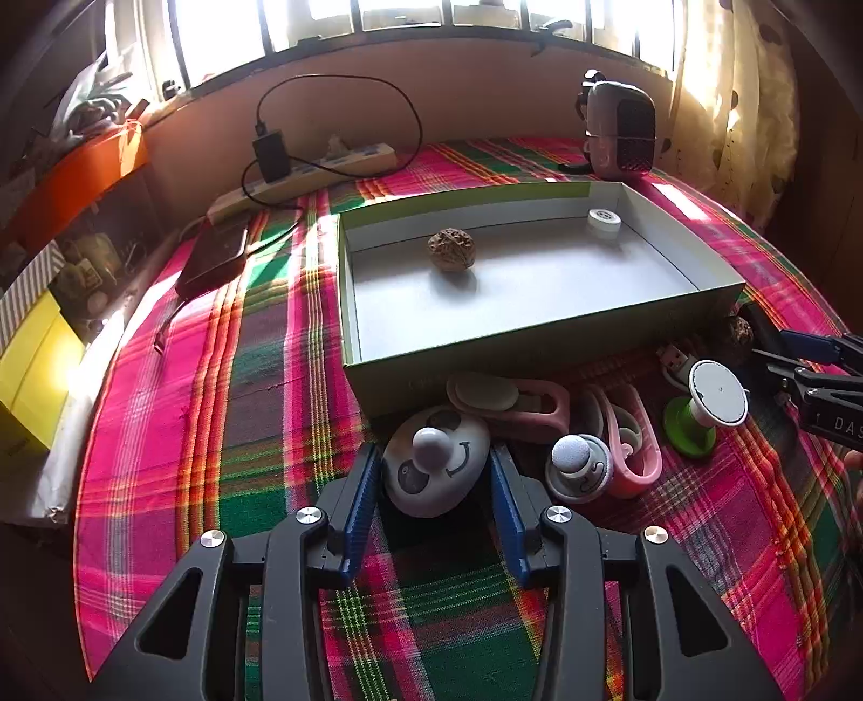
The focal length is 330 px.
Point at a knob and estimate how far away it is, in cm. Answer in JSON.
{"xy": [576, 467], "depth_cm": 9.2}
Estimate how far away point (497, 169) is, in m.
0.346
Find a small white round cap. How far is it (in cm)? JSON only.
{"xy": [603, 220], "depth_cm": 20.7}
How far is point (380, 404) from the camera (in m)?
0.134
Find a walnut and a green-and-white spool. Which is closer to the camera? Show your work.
Walnut: pixel (452, 248), depth ~ 18.9 cm
Green-and-white spool: pixel (707, 410), depth ~ 9.4 cm
Comparison: 9.4 < 18.9
Closer: green-and-white spool
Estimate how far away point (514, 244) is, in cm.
22.0
